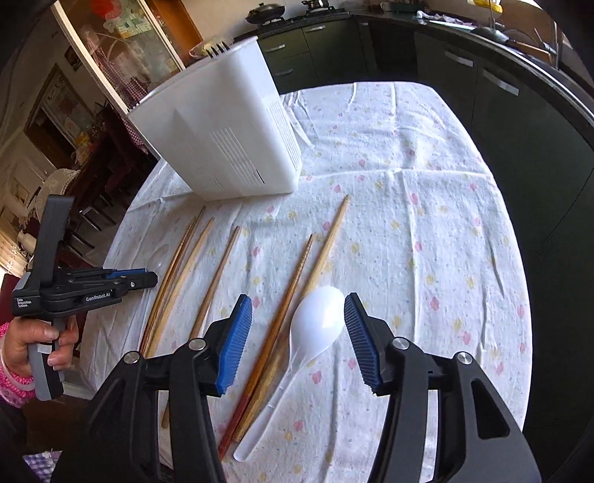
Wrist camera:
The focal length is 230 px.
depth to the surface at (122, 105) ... 68.7 centimetres
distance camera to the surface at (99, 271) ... 19.9 centimetres
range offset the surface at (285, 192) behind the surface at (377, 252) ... 6.1 centimetres
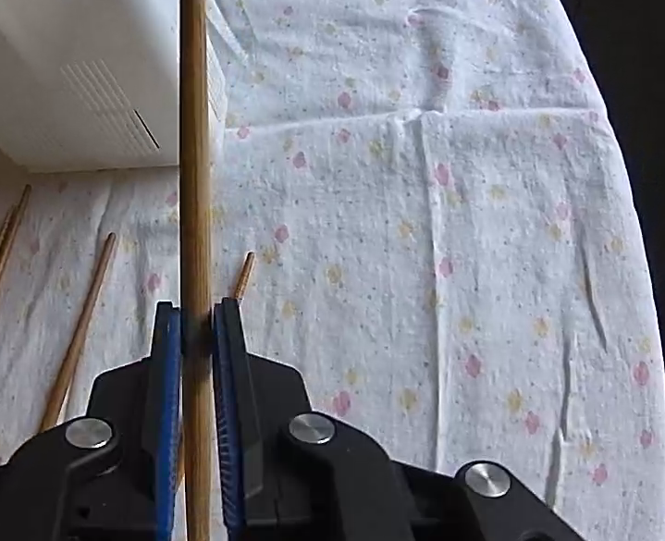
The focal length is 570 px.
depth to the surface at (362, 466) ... 7.4 centimetres
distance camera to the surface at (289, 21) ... 33.9 centimetres
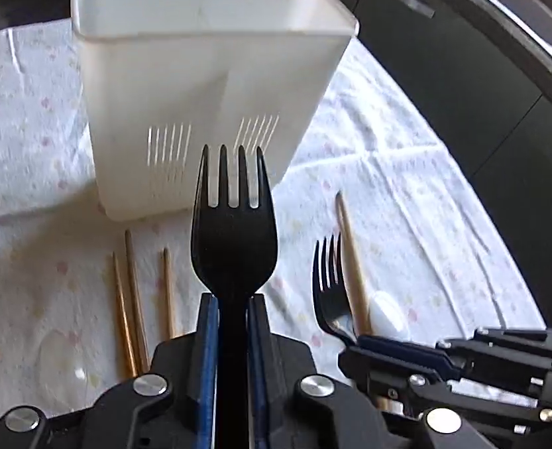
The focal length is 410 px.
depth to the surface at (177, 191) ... 26.2 centimetres
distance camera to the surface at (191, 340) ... 9.8 centimetres
